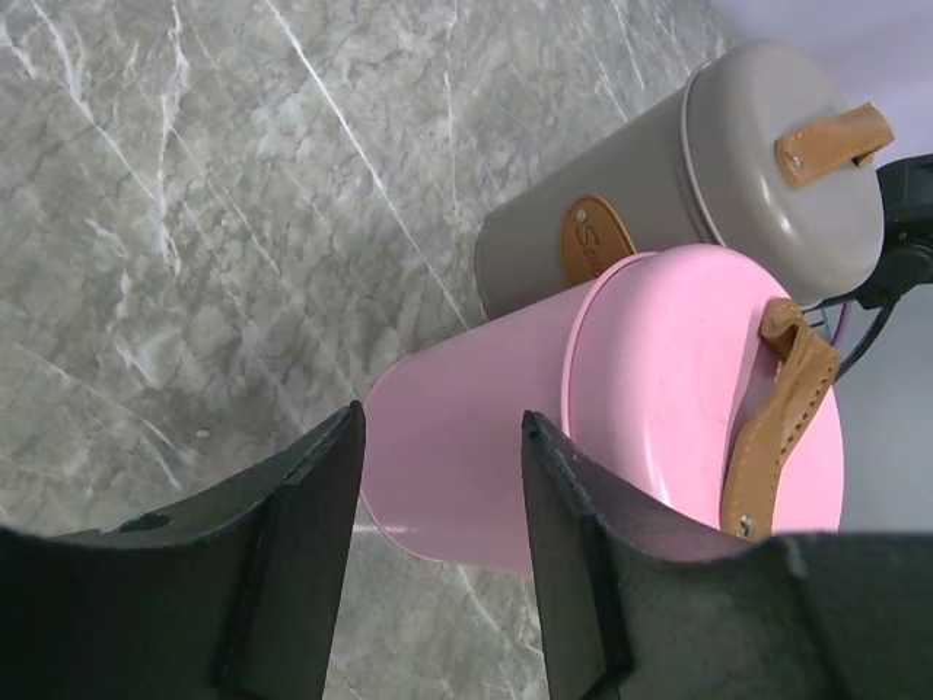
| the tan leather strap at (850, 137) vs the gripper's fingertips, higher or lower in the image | Higher. |
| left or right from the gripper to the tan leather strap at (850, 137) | Right. |
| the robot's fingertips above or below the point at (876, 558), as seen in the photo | Above. |
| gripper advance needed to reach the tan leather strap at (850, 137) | 11.3 cm. |
